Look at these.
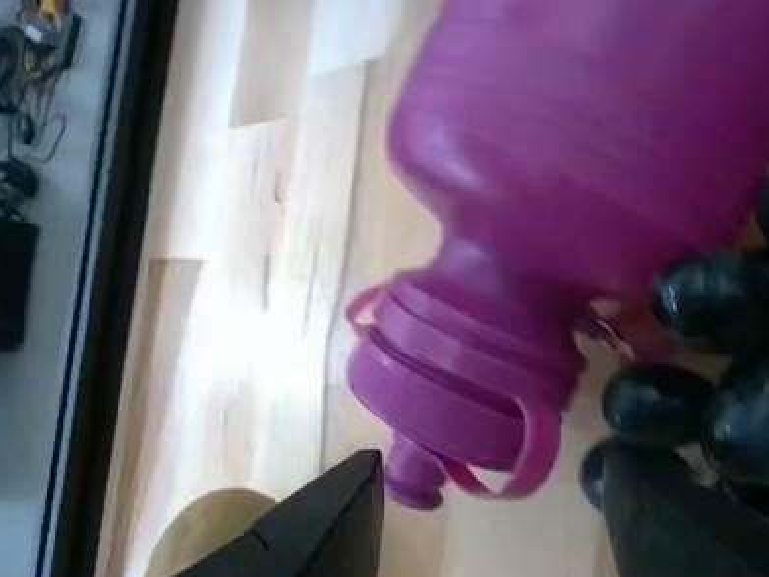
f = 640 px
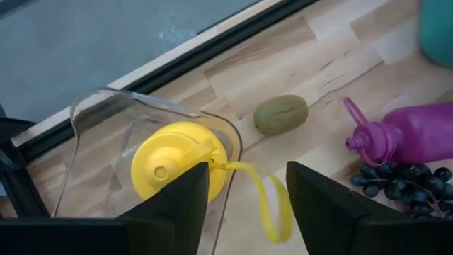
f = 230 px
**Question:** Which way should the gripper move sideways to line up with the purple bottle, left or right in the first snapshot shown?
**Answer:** right

